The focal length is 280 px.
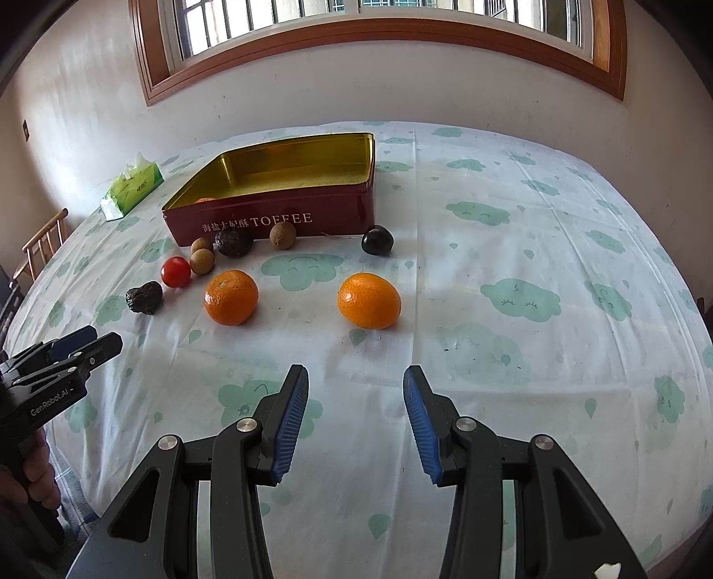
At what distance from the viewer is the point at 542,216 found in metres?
0.261

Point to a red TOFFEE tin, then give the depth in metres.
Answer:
(268, 223), 0.245 metres

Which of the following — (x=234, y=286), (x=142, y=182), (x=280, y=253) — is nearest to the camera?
(x=234, y=286)

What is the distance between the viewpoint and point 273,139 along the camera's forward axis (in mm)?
507

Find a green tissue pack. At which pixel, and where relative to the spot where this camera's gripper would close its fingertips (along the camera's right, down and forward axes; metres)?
[132, 187], offset (-0.446, -0.265, 0.244)

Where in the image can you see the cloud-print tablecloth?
(535, 267)

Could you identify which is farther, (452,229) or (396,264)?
(452,229)

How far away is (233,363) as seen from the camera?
172 millimetres

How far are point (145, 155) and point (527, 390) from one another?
4.429ft

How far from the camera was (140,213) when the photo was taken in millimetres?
369

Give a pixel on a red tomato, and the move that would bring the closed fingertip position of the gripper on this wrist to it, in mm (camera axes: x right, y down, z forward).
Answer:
(175, 272), offset (-166, -64, 81)

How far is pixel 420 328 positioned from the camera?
0.179 metres

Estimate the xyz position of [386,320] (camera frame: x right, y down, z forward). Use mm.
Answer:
(19, 11, 167)

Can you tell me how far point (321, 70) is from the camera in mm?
522

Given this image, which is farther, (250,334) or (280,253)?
(280,253)

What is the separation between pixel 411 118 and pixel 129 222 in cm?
68.9

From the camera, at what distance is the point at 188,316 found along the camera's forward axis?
0.201m

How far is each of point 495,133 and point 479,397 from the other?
0.577 metres

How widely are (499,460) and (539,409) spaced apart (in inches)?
4.31

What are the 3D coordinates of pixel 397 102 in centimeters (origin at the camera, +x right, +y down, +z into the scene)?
(10.7, -51.4, 56.3)

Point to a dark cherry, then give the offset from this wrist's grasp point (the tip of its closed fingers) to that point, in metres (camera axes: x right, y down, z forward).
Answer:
[377,241], offset (0.016, -0.086, 0.088)

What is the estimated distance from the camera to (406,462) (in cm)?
12.5
